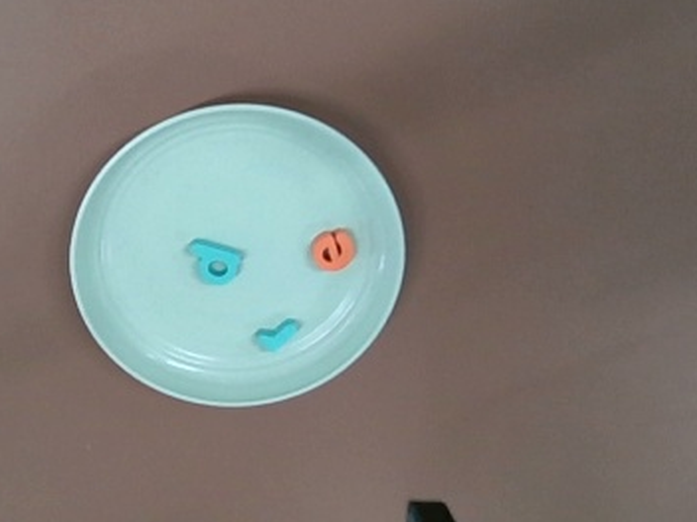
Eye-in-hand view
### gripper pushed 70 cm where it points... still short of the pale green plate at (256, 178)? Yes or no?
no

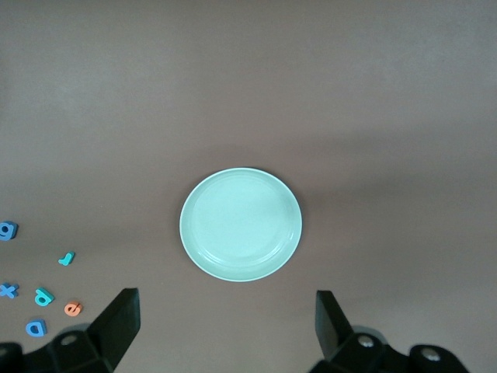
### gripper pushed 16 cm where it points... still short of the blue plate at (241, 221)? Yes or no?
yes

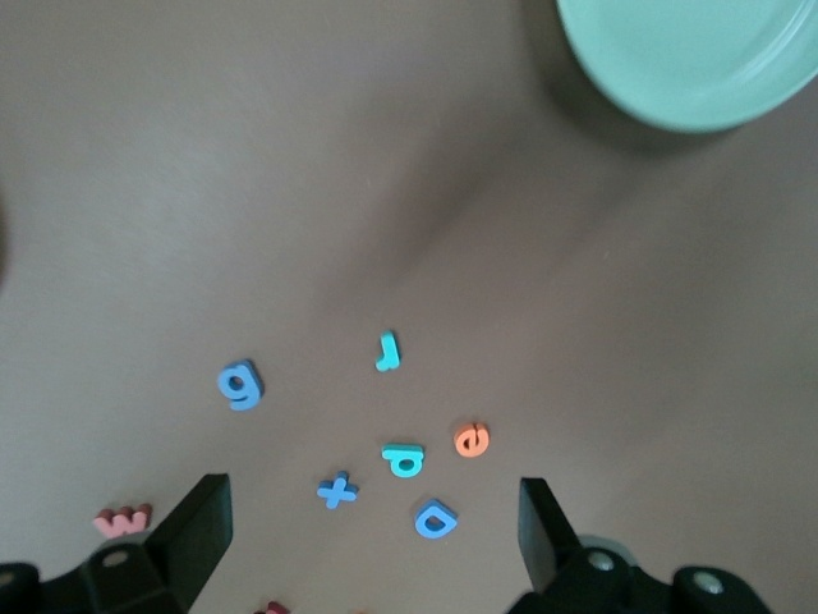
### gripper pushed 7.3 cm where it points... still short of the pale green plate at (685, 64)? Yes or no?
yes

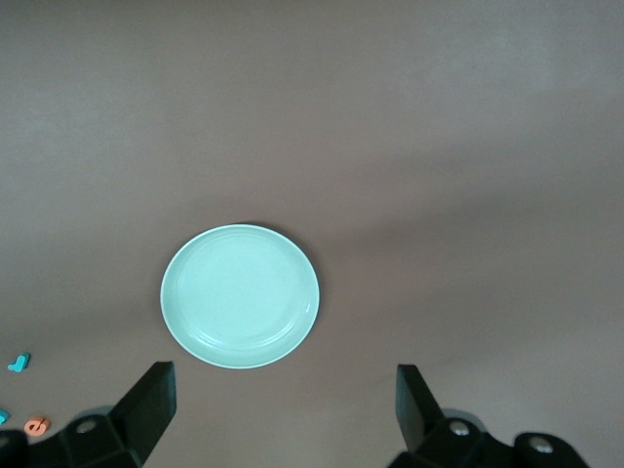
### gripper pushed 80 cm where it points... still short of the blue plate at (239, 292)? Yes or no?
no

